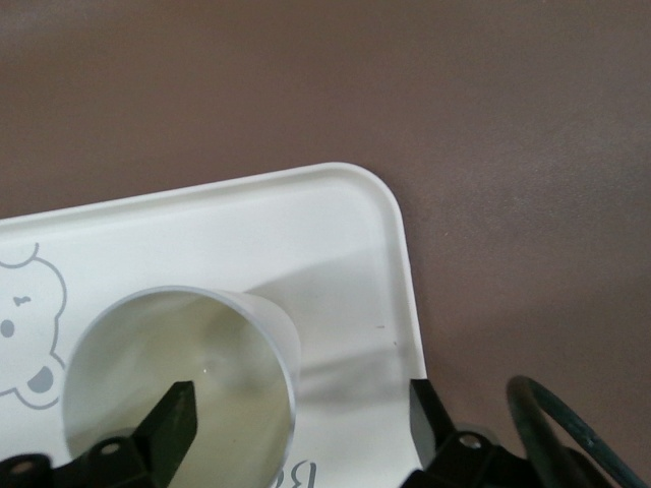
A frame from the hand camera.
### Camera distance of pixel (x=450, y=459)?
9.9 cm.

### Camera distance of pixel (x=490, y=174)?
20.0 cm.

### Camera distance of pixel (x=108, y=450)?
10.4 cm.

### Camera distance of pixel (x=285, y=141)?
20.9 cm.

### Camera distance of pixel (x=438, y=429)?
11.5 cm.

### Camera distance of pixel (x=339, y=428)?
19.9 cm.

